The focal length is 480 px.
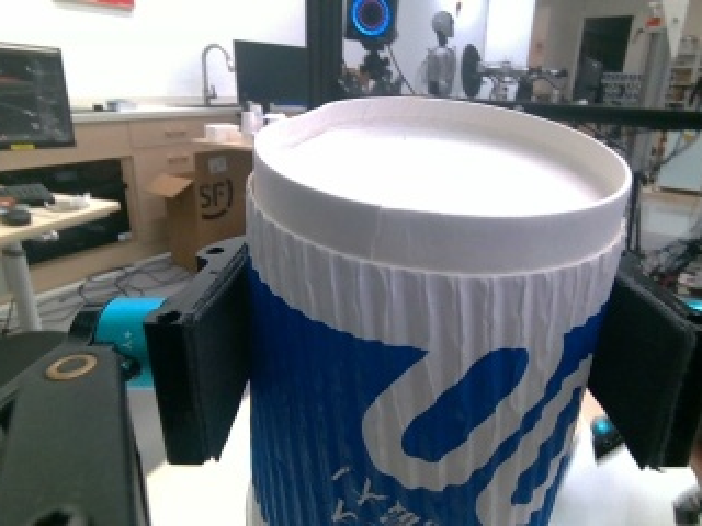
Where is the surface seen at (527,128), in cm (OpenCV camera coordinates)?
(3.6, -2.8, 9.6)

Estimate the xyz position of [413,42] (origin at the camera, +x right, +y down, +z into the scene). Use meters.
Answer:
(0.555, -1.950, 4.167)

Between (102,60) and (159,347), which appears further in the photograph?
(102,60)

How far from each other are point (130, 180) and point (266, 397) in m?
2.827

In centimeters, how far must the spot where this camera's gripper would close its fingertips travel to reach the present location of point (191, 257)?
266.9

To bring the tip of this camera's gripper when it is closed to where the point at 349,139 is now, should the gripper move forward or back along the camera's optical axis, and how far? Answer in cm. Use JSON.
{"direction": "back", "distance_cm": 2.1}

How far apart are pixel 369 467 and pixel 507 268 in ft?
0.122

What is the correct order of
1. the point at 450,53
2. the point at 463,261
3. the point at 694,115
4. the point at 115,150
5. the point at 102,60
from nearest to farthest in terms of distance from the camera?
the point at 463,261
the point at 694,115
the point at 115,150
the point at 102,60
the point at 450,53

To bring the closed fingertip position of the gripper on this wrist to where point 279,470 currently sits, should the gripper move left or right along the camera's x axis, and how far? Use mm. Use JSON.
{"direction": "left", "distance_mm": 27}

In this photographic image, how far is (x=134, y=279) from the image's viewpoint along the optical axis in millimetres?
2527

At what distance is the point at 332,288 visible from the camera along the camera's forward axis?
0.065 meters

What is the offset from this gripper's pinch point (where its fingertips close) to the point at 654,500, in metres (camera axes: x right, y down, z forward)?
(0.308, 0.246, 0.378)

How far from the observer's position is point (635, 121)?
0.983 metres

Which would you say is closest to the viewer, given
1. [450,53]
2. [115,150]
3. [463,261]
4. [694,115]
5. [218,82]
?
[463,261]

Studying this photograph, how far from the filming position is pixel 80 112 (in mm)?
2376

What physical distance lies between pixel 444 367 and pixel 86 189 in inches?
108.30

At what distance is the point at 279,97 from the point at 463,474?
10.008 ft

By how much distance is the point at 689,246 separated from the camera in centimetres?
264.2

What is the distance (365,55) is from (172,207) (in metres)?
1.710

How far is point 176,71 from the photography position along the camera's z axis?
10.241 ft

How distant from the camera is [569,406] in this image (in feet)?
0.250

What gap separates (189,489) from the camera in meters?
0.496

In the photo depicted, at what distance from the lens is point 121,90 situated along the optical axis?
2.838m

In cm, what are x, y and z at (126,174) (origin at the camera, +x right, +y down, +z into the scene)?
(-121.0, -48.0, 258.8)

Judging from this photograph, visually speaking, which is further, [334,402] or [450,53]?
[450,53]

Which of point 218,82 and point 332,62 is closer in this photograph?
point 332,62

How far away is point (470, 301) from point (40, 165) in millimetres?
2647
